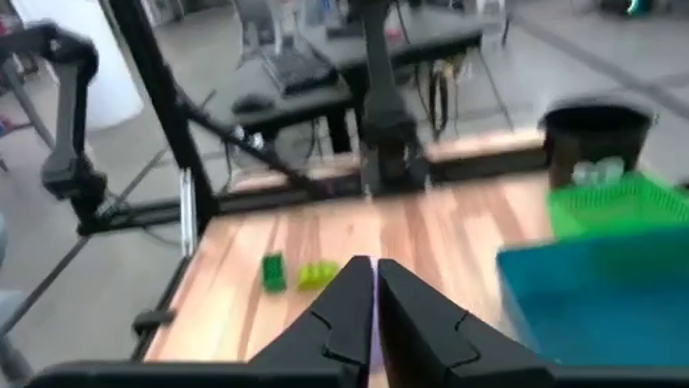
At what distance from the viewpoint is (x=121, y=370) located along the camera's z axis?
0.03 metres

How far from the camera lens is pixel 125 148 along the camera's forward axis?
11.665ft

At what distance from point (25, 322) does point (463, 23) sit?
2238 mm

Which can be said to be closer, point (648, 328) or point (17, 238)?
point (648, 328)

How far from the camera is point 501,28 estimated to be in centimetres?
483.2

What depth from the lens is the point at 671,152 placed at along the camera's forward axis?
2240 mm

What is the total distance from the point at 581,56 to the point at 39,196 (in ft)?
14.60

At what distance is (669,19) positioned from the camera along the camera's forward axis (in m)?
4.09

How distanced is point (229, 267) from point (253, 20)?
10.789 feet

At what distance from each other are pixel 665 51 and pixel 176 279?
409.8 cm

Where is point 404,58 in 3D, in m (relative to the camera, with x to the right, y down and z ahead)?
(0.156, -0.354, 1.140)

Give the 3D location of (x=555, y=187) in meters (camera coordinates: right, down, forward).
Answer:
(0.333, -0.010, 0.694)

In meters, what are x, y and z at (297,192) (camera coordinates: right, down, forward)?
(-0.088, -0.002, 0.818)

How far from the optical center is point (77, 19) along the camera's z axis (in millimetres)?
3432

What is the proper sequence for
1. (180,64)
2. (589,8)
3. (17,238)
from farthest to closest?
(589,8) > (180,64) > (17,238)

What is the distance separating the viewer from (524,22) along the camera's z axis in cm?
489.2

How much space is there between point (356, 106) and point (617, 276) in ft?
2.43

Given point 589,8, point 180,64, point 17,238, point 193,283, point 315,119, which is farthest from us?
point 589,8

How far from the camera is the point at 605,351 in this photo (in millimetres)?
454

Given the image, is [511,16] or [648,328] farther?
[511,16]

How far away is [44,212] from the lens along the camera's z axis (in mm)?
2917

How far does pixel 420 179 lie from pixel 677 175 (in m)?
1.96

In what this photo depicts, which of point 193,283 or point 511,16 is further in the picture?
point 511,16
